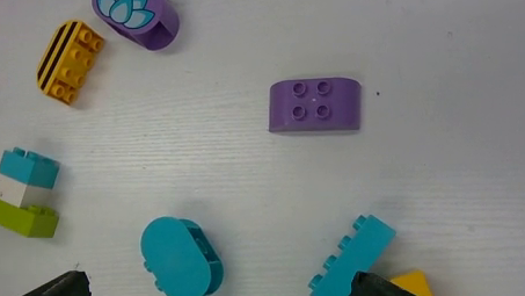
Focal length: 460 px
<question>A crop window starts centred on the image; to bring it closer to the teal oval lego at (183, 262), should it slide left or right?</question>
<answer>left</answer>
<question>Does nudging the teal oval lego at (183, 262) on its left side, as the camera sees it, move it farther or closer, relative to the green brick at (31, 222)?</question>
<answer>farther</answer>
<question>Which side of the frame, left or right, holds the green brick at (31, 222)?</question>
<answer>left</answer>
